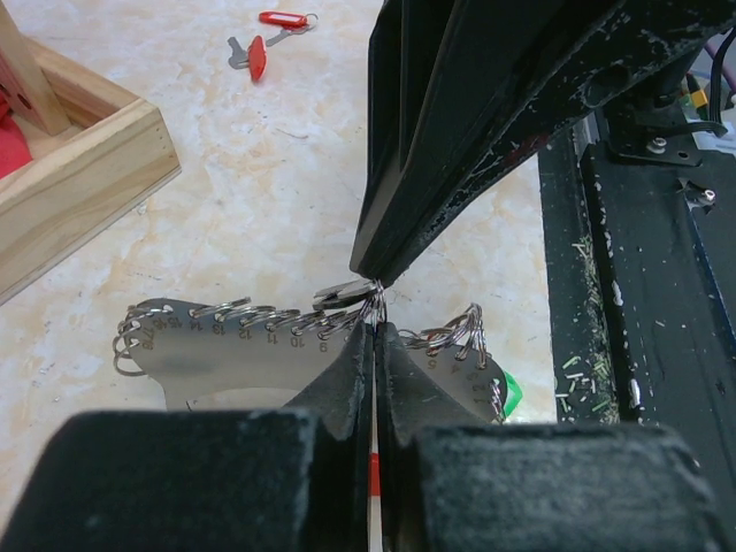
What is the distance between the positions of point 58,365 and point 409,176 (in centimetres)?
22.0

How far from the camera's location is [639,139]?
34.9cm

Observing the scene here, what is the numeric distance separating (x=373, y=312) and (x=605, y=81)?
0.09m

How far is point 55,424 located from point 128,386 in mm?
34

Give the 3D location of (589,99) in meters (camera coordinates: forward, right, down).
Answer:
(0.095, 0.046, -0.038)

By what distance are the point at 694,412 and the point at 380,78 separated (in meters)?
0.23

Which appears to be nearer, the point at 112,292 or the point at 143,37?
the point at 112,292

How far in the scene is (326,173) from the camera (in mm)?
320

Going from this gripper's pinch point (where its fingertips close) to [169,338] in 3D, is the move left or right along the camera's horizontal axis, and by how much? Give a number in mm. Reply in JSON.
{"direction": "left", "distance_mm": 81}

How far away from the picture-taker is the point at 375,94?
13.9cm

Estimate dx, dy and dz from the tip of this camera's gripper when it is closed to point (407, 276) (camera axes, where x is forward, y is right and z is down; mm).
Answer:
(124, 20, -19)

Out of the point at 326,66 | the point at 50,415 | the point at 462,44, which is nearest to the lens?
the point at 462,44

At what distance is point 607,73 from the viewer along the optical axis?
0.09 m

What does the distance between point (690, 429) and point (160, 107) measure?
41.3 centimetres

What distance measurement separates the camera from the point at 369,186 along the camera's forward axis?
139 millimetres

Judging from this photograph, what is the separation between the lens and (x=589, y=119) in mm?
374

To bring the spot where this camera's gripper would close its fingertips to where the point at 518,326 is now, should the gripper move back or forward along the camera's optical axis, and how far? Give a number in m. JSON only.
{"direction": "forward", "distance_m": 0.109}

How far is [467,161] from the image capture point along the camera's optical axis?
0.356ft

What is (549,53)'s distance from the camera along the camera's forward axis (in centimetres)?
9.1

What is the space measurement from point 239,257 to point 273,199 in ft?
0.17

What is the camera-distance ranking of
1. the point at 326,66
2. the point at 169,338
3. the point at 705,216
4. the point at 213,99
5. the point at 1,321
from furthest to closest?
1. the point at 326,66
2. the point at 213,99
3. the point at 705,216
4. the point at 1,321
5. the point at 169,338

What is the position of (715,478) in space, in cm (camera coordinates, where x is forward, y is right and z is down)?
(21.3, 16.4, 9.7)

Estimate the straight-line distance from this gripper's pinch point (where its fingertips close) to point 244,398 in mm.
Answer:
108

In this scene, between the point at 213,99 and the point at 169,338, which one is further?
the point at 213,99

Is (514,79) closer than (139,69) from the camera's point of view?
Yes

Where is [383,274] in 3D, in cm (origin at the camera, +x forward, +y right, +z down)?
(13.3, 0.3, -0.1)

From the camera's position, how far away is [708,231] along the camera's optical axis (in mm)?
299
